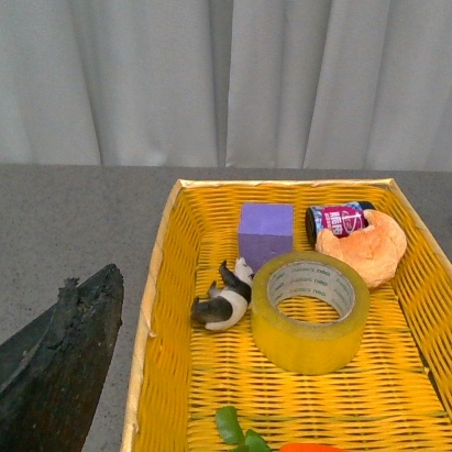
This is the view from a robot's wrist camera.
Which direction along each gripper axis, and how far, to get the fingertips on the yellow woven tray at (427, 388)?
right 13.3 centimeters / down 26.1 centimeters / forward 16.5 centimeters
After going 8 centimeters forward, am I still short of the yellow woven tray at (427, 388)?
yep
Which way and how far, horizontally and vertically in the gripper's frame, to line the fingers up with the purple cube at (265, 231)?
left 0.6 centimeters / down 18.6 centimeters
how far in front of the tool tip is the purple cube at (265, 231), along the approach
29.6 centimeters
